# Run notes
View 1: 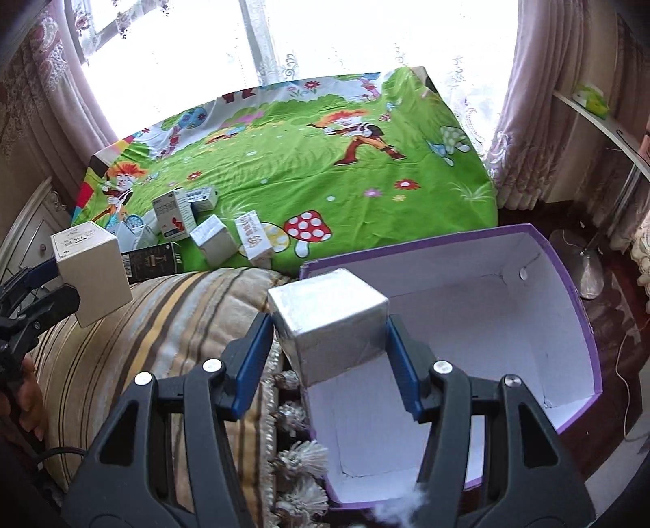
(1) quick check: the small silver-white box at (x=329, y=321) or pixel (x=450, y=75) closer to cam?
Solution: The small silver-white box at (x=329, y=321) sits closer.
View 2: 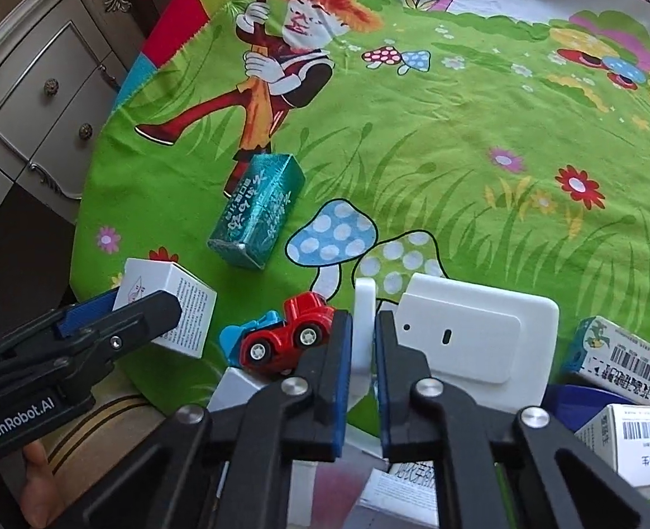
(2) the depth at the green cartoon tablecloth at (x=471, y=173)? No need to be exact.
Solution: Depth: 20 cm.
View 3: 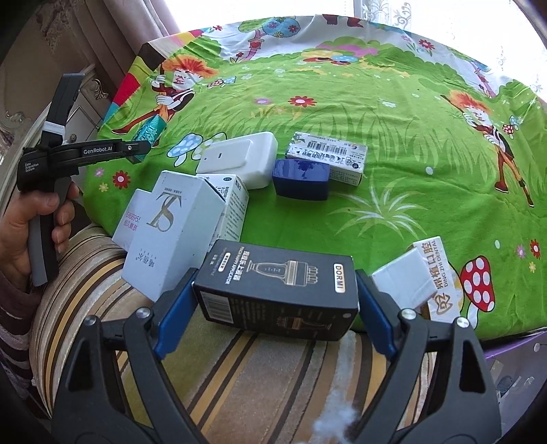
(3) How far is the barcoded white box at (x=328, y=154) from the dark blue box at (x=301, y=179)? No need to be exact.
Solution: My estimate is 4 cm.
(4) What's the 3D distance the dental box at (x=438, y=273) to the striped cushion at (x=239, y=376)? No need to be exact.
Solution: Around 16 cm, point to point.
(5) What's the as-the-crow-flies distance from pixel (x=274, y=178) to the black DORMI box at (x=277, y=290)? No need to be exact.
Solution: Roughly 11 cm.
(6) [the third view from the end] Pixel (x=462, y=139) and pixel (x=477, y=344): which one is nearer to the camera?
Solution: Pixel (x=477, y=344), by the look of it.
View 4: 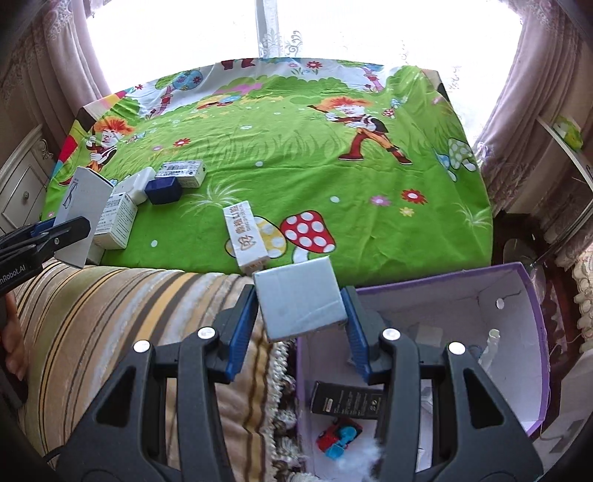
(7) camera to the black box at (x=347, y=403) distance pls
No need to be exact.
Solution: That's 19 cm.
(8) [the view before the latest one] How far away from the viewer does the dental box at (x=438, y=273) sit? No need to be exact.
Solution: The camera is 12 cm from the dental box at (x=438, y=273).
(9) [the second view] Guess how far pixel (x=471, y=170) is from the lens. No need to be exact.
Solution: Depth: 20 cm.
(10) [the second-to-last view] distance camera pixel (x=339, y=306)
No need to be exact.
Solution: Around 9 cm.
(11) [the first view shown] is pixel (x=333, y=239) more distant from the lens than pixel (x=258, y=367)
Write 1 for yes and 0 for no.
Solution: 1
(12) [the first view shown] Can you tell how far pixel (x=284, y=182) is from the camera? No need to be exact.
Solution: Close to 37 cm.
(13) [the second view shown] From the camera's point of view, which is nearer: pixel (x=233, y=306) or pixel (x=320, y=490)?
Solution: Should be pixel (x=320, y=490).
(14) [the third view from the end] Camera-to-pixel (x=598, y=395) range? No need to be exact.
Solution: Estimated at 12 cm.
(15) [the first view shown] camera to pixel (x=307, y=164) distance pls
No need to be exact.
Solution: 39 cm.
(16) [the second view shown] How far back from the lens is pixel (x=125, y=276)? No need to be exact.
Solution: The depth is 17 cm.
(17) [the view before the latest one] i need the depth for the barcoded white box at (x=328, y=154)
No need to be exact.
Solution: I'd say 18 cm.
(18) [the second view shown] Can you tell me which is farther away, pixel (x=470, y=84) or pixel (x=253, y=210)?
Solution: It's pixel (x=470, y=84).
